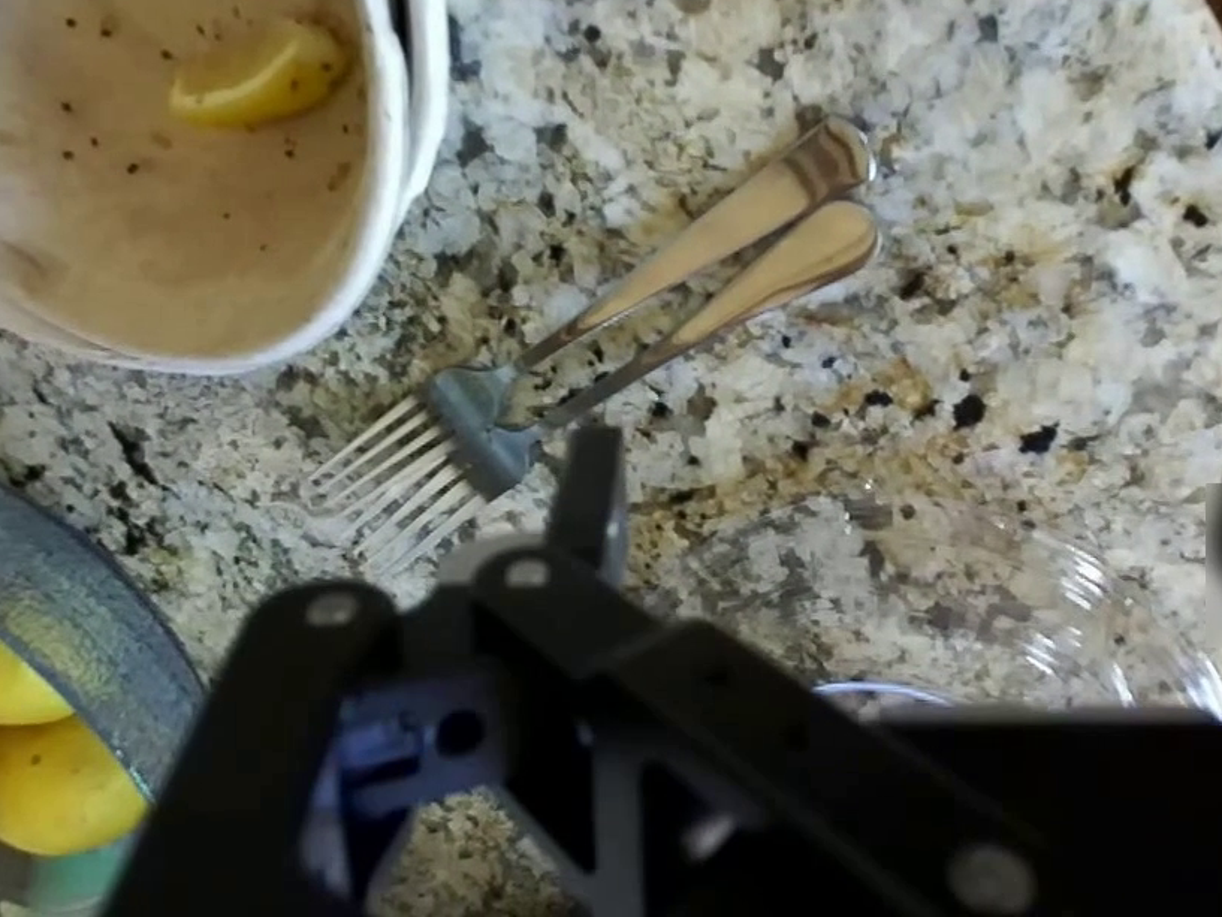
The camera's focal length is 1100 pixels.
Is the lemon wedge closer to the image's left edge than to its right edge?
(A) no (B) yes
B
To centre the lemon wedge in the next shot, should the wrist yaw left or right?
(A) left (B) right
A
